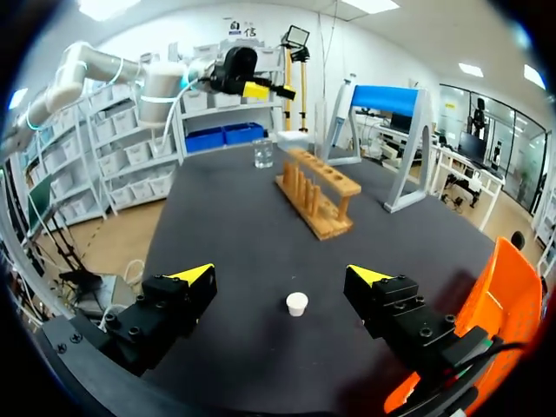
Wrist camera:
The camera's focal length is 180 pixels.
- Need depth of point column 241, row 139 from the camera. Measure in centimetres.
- Roughly 183.4 cm
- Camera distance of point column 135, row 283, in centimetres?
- Roughly 94.5 cm
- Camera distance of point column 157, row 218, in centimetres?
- Roughly 161.6 cm
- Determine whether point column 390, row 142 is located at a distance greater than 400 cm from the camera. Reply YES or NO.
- NO
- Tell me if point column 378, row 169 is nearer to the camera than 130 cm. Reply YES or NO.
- YES
